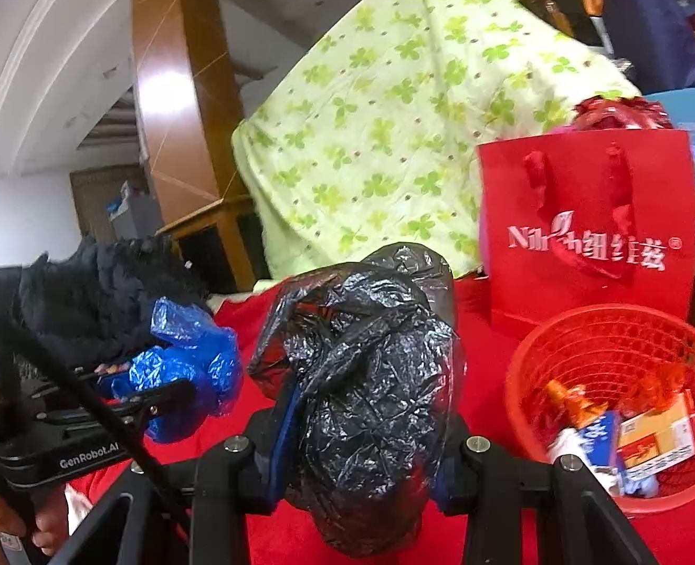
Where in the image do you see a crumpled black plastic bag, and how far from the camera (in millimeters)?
(367, 389), 89 millimeters

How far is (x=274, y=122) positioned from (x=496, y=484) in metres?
1.439

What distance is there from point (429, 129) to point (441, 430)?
3.848ft

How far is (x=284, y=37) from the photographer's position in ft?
9.037

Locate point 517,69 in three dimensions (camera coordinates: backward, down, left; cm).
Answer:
(-58.3, -53.1, -41.4)

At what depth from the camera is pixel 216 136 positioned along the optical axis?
1.195m

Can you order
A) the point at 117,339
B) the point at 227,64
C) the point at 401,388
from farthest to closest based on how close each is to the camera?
the point at 227,64 → the point at 117,339 → the point at 401,388

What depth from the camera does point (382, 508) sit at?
0.078 meters

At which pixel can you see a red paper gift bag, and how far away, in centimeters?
[588,221], 33.2 centimeters

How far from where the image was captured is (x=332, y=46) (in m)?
1.083

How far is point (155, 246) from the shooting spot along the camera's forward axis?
1.179 metres

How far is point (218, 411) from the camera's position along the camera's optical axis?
0.217m

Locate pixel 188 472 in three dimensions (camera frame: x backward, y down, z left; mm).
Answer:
(-68, 51, 43)

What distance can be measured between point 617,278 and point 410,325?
398 mm

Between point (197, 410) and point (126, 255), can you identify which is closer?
point (197, 410)

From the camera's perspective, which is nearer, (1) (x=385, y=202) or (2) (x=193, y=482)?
(2) (x=193, y=482)

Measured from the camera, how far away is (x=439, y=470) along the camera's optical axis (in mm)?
76

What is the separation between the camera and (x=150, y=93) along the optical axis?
1.120 metres

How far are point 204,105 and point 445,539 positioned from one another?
152.1 centimetres
